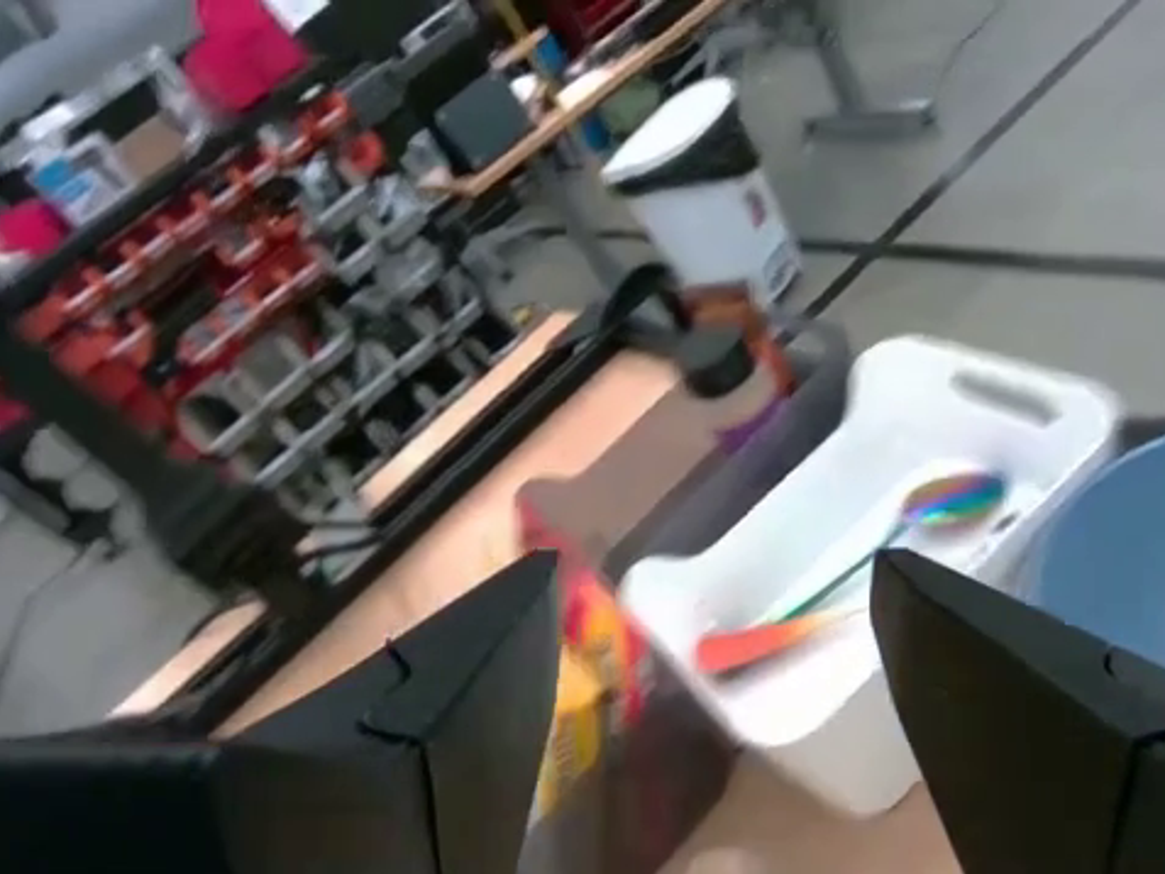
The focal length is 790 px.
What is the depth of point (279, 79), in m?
1.962
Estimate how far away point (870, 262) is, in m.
2.312
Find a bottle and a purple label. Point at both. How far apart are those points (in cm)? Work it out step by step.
Bottle: pixel (729, 382), depth ~ 42.2 cm
Purple label: pixel (736, 438), depth ~ 44.1 cm
Offset across the image ~ 3.0 cm
Depth offset = 44.1 - 42.2 = 1.9 cm
Straight-line distance = sqrt(offset across the image**2 + depth offset**2) = sqrt(3.0**2 + 1.9**2) = 3.6 cm
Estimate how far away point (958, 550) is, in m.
0.382
